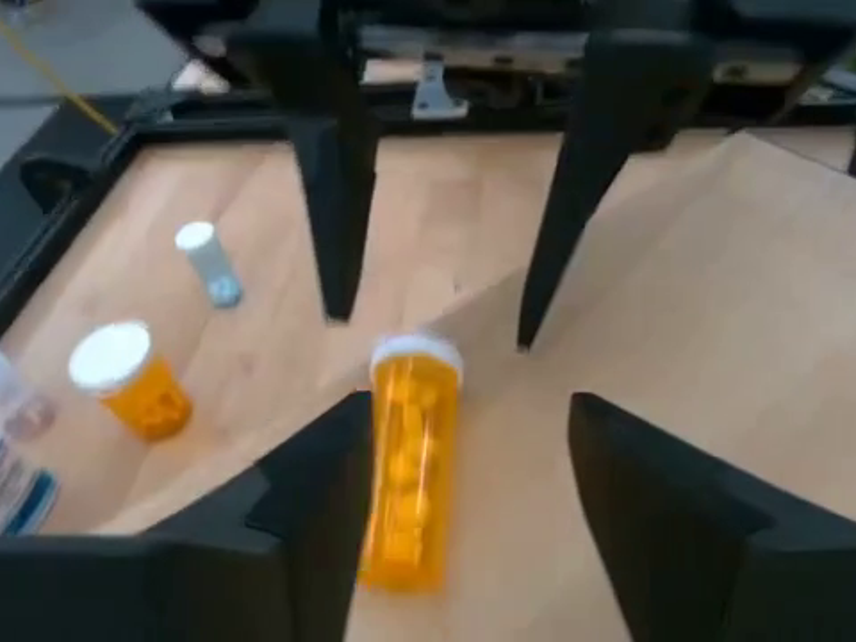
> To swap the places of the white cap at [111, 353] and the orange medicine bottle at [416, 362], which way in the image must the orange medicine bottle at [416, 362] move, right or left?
left
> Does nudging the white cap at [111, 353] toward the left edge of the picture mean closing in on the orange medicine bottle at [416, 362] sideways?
no
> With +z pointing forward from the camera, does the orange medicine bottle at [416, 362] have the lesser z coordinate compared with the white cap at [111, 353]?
yes
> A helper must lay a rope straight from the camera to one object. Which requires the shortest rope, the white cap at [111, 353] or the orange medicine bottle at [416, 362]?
the orange medicine bottle
